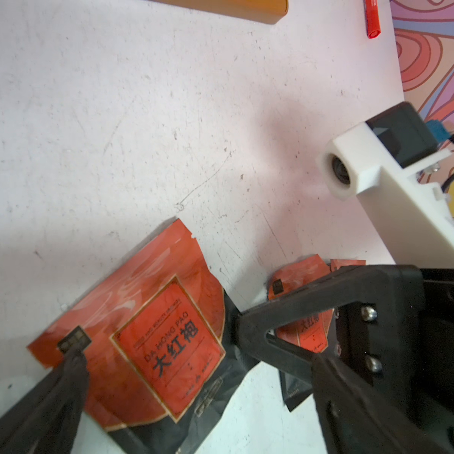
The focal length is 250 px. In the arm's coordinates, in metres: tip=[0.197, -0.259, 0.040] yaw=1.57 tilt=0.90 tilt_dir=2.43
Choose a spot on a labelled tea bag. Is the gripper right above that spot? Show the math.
Labelled tea bag: at (169, 354)
Going straight down, the gripper lands at: (163, 350)
Offset right in the image: about 0.003 m
Offset up in the image: about -0.002 m
Image right, in the arm's axes = (cos(yaw), sin(yaw)) = (cos(1.57), sin(1.57)) = (0.001, 1.000)
Image up, in the arm's axes = (-sin(yaw), cos(yaw)) = (-1.000, 0.001)
Move = offset right * image right + offset up * image up = 0.003 * (0.001, 1.000) + (-0.002) * (-1.000, 0.001) = (0.002, 0.003) m
Target = tip + move = (0.197, -0.259) + (0.002, 0.003) = (0.199, -0.256) m
Distance to move = sqrt(0.002^2 + 0.003^2) = 0.004 m
Lined up (within 0.02 m)? 0.004 < 0.02, so yes
